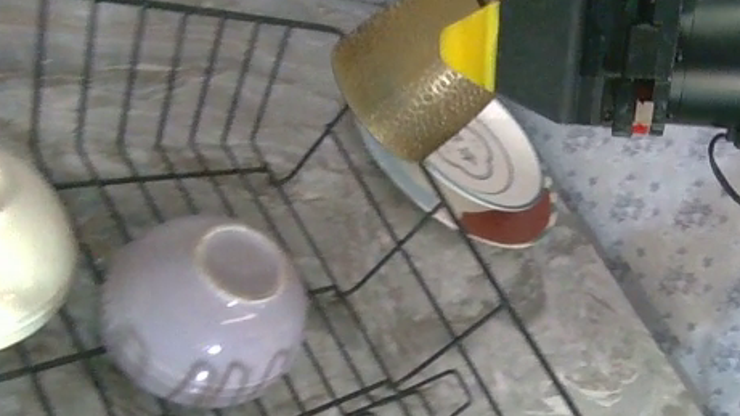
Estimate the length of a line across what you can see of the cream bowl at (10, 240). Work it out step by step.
Actual span ≈ 9.2 cm
Edges: (9, 153), (9, 346)
Span in the image = 346 − 153 = 193 px
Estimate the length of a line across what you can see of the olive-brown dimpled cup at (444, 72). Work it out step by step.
Actual span ≈ 6.4 cm
Edges: (391, 4), (477, 114)
Span in the image = √((477 − 391)² + (114 − 4)²) = 140 px
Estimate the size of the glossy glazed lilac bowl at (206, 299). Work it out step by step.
Actual span ≈ 10.3 cm
Edges: (103, 302), (303, 320)
Span in the image = √((303 − 103)² + (320 − 302)²) = 201 px
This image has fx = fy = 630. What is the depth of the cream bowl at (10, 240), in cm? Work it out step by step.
Depth = focal length × actual span / span in the image = 630 × 9.2 / 193 = 30.0 cm
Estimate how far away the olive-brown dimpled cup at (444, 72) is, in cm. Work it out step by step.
Depth = focal length × actual span / span in the image = 630 × 6.4 / 140 = 28.8 cm
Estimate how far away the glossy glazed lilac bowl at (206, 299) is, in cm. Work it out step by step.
Depth = focal length × actual span / span in the image = 630 × 10.3 / 201 = 32.3 cm
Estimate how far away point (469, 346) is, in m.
0.555
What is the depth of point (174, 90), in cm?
49.4
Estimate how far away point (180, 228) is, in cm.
33.3
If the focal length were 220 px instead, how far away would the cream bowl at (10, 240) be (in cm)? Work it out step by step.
Depth = focal length × actual span / span in the image = 220 × 9.2 / 193 = 10.5 cm
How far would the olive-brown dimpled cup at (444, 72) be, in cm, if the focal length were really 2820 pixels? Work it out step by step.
Depth = focal length × actual span / span in the image = 2820 × 6.4 / 140 = 128.9 cm
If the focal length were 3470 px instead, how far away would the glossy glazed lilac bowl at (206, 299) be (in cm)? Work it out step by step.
Depth = focal length × actual span / span in the image = 3470 × 10.3 / 201 = 177.8 cm
